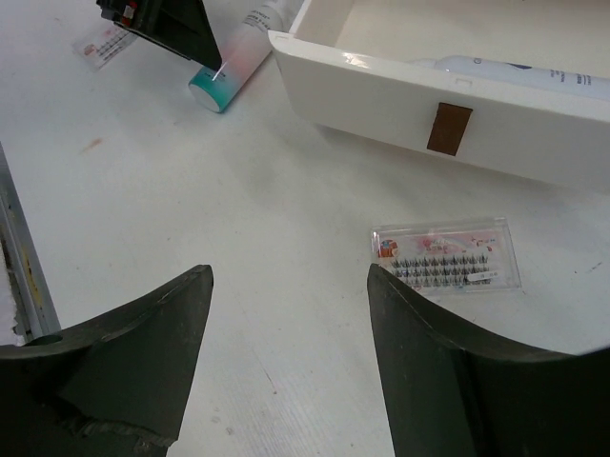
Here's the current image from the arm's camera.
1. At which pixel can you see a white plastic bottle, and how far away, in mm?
(515, 74), 237 millimetres
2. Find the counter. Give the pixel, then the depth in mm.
(238, 238), 369 millimetres
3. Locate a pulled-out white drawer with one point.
(429, 114)
